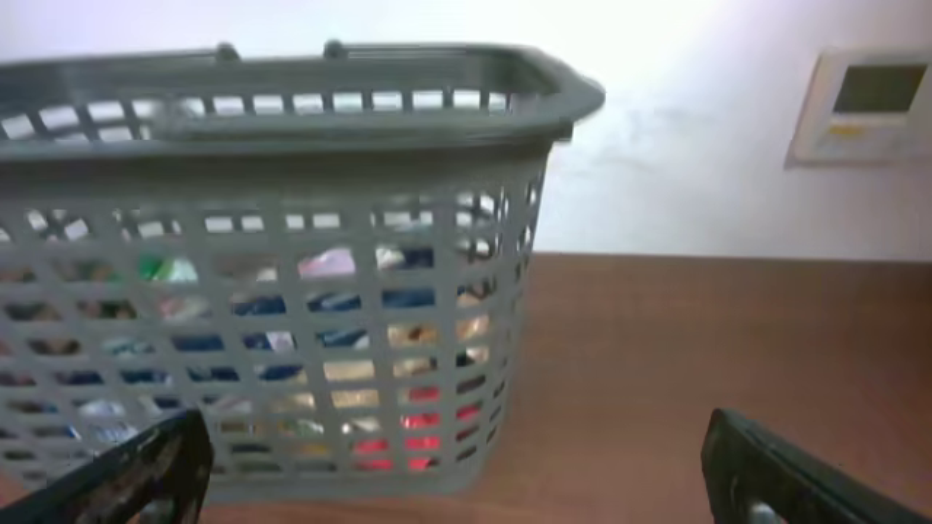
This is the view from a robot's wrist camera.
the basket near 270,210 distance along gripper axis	10.8 cm
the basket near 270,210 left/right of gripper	left
